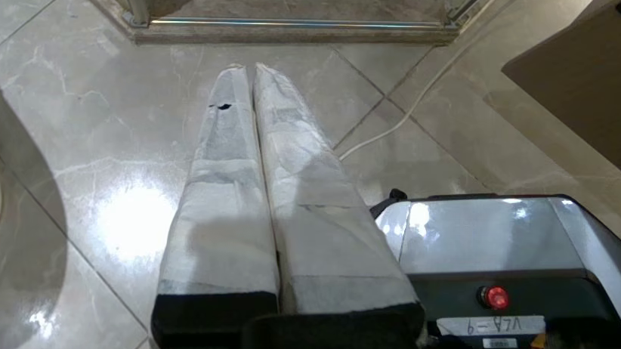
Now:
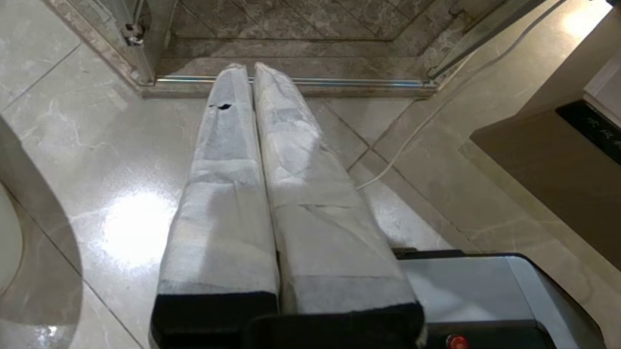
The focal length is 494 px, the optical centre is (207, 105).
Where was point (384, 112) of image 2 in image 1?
[400, 58]
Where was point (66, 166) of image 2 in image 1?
[51, 117]
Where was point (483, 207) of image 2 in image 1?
[512, 160]
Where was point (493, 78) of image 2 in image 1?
[520, 22]
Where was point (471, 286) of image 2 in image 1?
[508, 230]
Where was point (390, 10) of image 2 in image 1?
out of view
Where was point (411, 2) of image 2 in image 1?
out of view
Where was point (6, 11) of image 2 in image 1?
out of view
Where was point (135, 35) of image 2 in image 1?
out of view
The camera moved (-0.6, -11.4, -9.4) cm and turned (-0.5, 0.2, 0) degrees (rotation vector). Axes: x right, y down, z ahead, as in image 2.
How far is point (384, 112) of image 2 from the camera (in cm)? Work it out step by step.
Same point in image 1: (400, 58)
Lens distortion: small
With the camera's turn undone = (400, 58) rotated by (0.5, -0.2, 0) degrees = (398, 54)
Shift in y = 54 - 112 = -58 px
Pixels from centre = 54 - 105 = -51 px
Depth = (focal length * move down - pixels from centre * move ahead) / shift = (494 * (-11.4) - (-51) * (-9.4)) / (-58) = (-5631.6 - 479.4) / (-58) = -6111 / (-58) = 105.4 cm
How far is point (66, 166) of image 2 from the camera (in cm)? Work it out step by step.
Same point in image 1: (51, 117)
Lens distortion: small
With the camera's turn undone = (51, 117) rotated by (0.5, -0.2, 0) degrees = (49, 113)
Shift in y = 113 - 166 = -53 px
Pixels from centre = 113 - 105 = 8 px
Depth = (focal length * move down - pixels from centre * move ahead) / shift = (494 * (-11.4) - 8 * (-9.4)) / (-53) = (-5631.6 - (-75.2)) / (-53) = -5556.4 / (-53) = 104.8 cm
